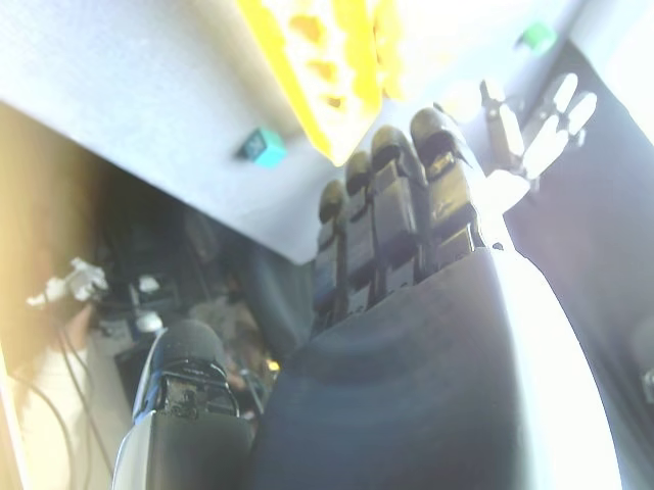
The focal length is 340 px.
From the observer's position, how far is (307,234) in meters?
0.533

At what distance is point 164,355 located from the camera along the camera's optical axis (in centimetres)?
9.2

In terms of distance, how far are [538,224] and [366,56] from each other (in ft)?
2.241

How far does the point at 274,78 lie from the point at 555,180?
701 mm

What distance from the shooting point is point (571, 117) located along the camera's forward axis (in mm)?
340

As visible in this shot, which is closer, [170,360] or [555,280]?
[170,360]

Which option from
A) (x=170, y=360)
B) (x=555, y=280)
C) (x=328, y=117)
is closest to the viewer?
(x=170, y=360)

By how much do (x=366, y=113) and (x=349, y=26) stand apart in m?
0.081

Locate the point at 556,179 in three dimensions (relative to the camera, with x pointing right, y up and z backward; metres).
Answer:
(0.458, 0.181, -0.745)

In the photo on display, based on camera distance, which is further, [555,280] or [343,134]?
[555,280]

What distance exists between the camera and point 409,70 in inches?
11.02

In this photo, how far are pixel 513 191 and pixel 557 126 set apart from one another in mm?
80

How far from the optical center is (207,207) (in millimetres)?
358

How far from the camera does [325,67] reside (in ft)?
0.848

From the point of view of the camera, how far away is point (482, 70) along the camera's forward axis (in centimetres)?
41.5

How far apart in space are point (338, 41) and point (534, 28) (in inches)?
12.80

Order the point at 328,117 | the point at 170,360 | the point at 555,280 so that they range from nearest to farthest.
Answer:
the point at 170,360, the point at 328,117, the point at 555,280

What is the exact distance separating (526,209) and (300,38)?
72.9 cm

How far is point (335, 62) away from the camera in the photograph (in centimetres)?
25.3

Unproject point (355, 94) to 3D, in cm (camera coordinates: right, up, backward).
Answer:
(0.5, 14.8, -30.0)

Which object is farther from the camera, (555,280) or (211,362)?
(555,280)

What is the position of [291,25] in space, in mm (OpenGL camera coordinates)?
(-37, 152, -216)

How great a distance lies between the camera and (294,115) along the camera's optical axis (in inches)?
12.30
